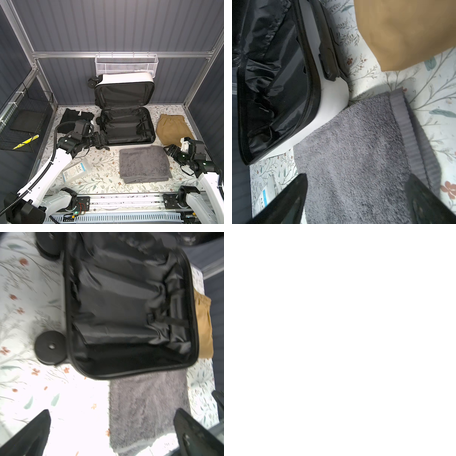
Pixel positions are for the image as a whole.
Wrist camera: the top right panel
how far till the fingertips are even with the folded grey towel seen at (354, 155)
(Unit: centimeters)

9.0 cm

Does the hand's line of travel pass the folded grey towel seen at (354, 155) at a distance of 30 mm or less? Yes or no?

no

